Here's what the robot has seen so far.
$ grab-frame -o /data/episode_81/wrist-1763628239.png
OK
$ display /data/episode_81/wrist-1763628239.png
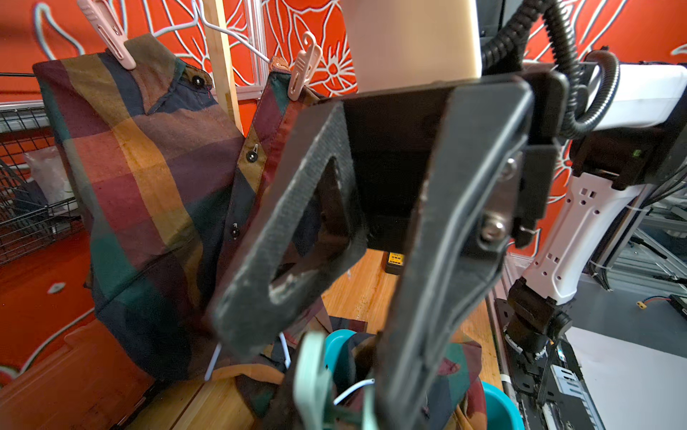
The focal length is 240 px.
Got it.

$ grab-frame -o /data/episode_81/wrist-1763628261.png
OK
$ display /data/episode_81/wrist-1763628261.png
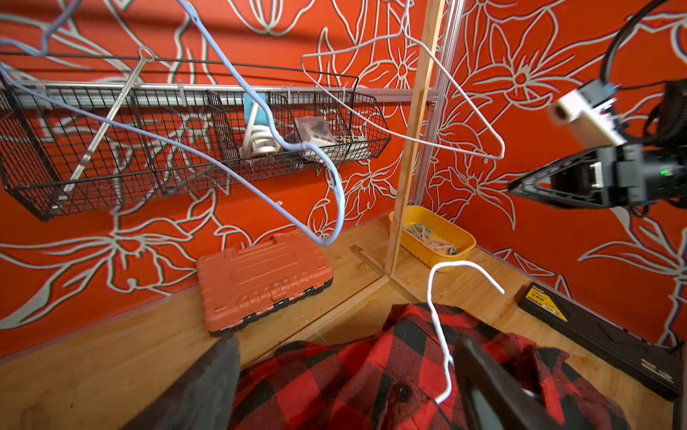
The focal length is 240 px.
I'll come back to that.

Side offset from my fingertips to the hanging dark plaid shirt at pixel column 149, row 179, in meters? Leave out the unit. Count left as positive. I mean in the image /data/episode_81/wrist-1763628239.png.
0.220
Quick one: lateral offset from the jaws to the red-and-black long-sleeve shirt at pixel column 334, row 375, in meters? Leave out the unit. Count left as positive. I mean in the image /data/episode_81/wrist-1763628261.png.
0.014
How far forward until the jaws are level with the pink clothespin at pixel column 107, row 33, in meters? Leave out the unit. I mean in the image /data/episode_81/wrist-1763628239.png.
0.228
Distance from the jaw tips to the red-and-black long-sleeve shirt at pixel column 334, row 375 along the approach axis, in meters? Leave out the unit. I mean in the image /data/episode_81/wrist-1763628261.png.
0.101
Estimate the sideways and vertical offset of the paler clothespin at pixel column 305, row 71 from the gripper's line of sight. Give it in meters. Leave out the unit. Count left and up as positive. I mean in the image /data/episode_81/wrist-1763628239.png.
0.043, 0.094
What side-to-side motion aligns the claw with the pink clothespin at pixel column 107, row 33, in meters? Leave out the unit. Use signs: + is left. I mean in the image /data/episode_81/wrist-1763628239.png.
0.242
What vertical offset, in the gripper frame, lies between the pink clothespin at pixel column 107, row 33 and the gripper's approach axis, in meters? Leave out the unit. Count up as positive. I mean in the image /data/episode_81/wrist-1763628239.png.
0.126
